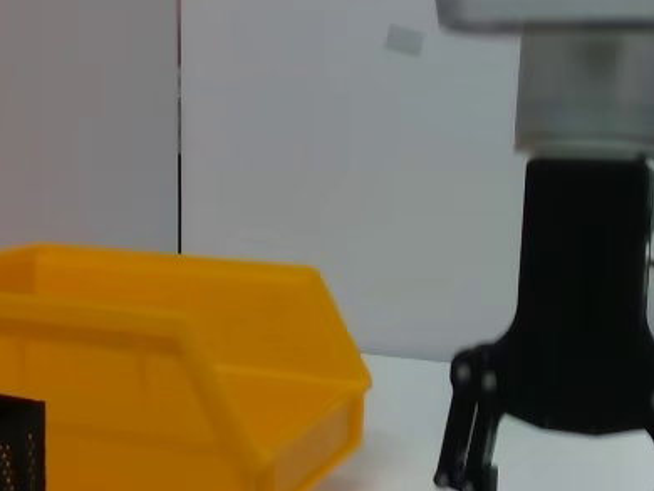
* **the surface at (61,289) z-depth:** 593 millimetres.
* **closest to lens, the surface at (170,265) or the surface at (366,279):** The surface at (170,265).
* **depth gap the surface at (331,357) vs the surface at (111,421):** 93 millimetres.
